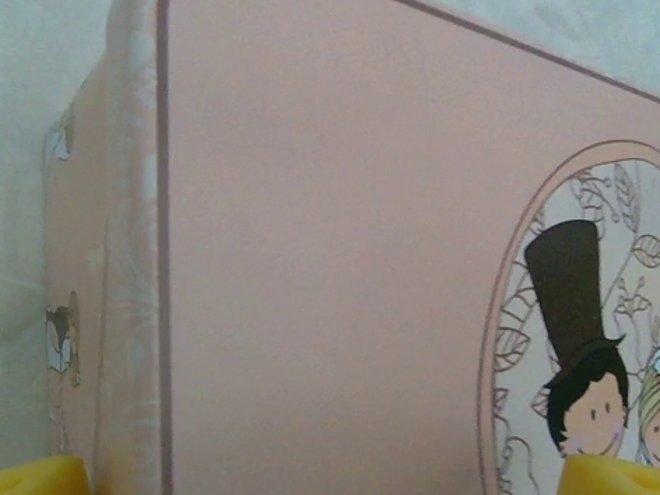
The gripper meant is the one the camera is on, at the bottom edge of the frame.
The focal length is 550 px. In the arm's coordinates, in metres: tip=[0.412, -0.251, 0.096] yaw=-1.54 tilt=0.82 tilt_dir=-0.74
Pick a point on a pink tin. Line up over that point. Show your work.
Pink tin: pixel (385, 262)
Going straight down, the gripper lands at: (323, 484)
Gap right in the picture ≈ 0.002 m
Gap up in the picture ≈ 0.036 m
Picture right, in the arm's axes = (cos(yaw), sin(yaw)) = (cos(-1.54), sin(-1.54)) = (0.031, -1.000)
Picture up, in the arm's axes = (-sin(yaw), cos(yaw)) = (1.000, 0.031)
Move = gap right × picture right + gap up × picture up = 0.002 × (0.031, -1.000) + 0.036 × (1.000, 0.031) = (0.036, -0.001) m
New position = tip + move = (0.412, -0.251) + (0.036, -0.001) = (0.448, -0.252) m
Length of the move = √(0.036² + (-0.001)²) = 0.036 m
Lined up before the move (within 0.02 m)? 0.036 ≥ 0.02, so no
